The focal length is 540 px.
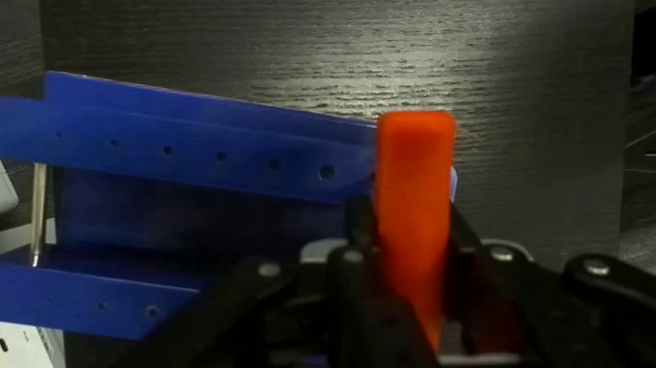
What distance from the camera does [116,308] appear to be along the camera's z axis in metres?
0.22

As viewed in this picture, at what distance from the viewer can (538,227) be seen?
1.027ft

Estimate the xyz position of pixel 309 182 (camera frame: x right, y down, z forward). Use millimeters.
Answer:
(-7, -1, 207)

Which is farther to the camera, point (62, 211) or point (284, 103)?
point (284, 103)

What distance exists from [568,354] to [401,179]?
0.06m

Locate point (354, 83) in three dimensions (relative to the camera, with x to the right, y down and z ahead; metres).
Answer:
(0.015, -0.055, 0.301)

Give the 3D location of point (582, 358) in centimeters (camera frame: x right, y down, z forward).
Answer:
(4.2, 2.9, 8.9)

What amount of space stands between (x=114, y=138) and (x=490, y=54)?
0.20 m

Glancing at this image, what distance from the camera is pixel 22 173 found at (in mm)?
1246

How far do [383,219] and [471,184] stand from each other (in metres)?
0.17

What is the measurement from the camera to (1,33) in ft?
3.98

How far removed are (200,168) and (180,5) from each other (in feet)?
0.42

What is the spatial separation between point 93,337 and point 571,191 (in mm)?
282

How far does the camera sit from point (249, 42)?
29.6 centimetres

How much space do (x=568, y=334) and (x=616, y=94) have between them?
256 mm

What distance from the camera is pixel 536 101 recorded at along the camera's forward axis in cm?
30.8

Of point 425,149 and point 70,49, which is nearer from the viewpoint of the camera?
point 425,149

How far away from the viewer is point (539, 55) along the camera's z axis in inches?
12.04

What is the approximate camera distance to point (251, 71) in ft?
0.97

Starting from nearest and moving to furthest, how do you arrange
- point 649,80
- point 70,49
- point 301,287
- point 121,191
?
point 301,287, point 121,191, point 70,49, point 649,80

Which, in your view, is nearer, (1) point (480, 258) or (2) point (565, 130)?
(1) point (480, 258)

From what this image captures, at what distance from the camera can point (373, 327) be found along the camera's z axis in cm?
9.8

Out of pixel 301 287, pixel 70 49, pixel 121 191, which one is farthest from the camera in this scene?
pixel 70 49
